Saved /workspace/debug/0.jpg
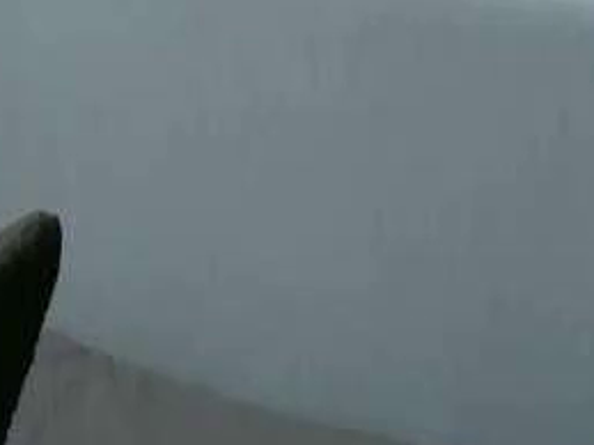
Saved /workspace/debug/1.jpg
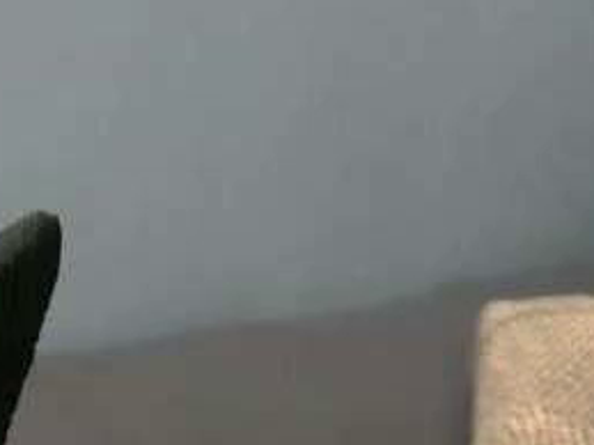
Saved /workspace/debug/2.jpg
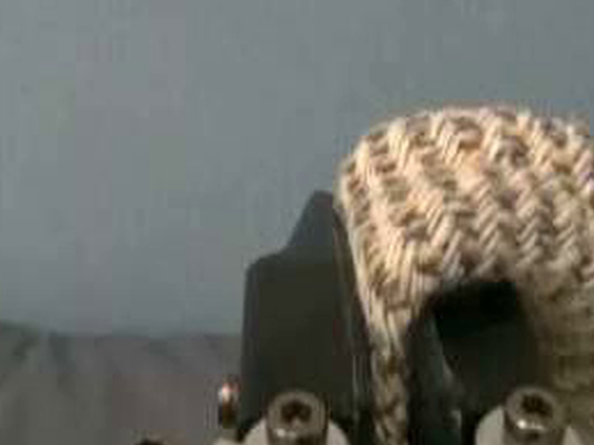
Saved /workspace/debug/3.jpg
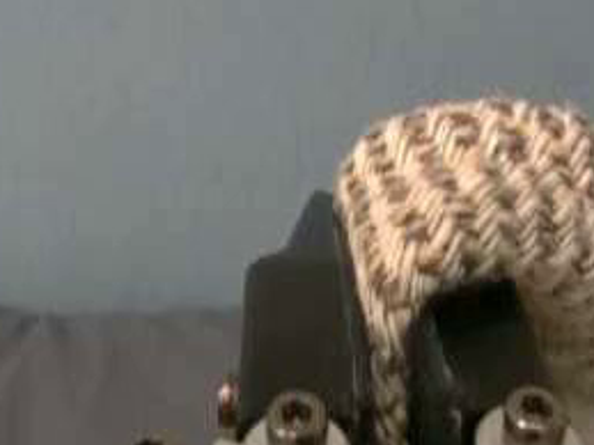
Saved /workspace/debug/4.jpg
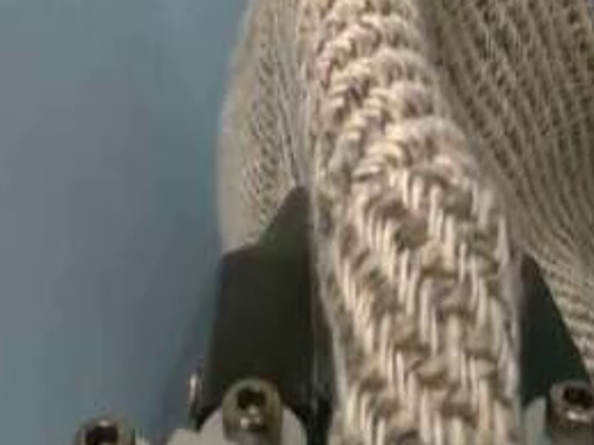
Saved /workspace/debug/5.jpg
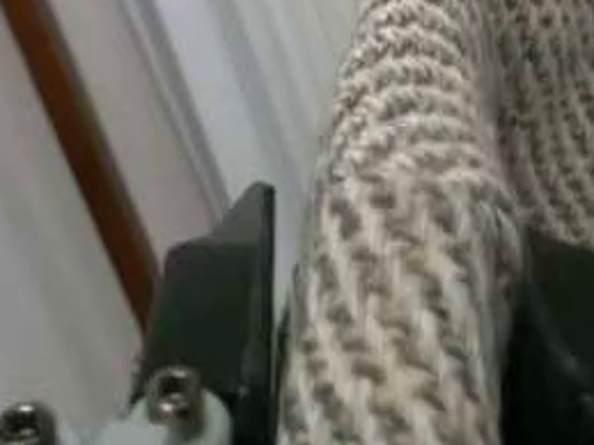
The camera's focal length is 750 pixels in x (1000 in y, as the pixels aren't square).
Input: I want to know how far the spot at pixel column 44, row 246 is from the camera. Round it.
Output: 85cm
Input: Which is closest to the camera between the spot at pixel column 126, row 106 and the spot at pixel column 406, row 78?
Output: The spot at pixel column 406, row 78
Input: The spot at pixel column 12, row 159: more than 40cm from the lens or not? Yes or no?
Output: Yes
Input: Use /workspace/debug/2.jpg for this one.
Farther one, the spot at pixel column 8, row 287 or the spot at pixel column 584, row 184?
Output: The spot at pixel column 8, row 287
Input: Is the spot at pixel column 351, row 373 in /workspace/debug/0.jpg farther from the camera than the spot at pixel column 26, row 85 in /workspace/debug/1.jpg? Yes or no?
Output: Yes
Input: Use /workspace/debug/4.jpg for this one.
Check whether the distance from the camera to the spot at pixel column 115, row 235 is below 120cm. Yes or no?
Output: Yes
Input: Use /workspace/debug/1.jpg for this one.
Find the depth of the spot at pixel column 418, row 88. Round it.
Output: 58cm
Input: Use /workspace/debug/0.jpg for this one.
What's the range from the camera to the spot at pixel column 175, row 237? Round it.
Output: 77cm
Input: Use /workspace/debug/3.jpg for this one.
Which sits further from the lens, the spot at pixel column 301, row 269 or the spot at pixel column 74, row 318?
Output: The spot at pixel column 74, row 318
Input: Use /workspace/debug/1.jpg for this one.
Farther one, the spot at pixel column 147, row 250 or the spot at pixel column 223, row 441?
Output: The spot at pixel column 147, row 250
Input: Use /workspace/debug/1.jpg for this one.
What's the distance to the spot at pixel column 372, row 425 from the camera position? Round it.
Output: 47cm
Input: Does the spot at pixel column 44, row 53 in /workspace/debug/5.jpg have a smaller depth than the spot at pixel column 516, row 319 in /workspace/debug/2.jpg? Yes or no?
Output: No
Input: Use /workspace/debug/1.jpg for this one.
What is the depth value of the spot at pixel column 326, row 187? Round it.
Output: 58cm
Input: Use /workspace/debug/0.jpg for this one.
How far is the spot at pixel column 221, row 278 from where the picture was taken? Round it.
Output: 77cm
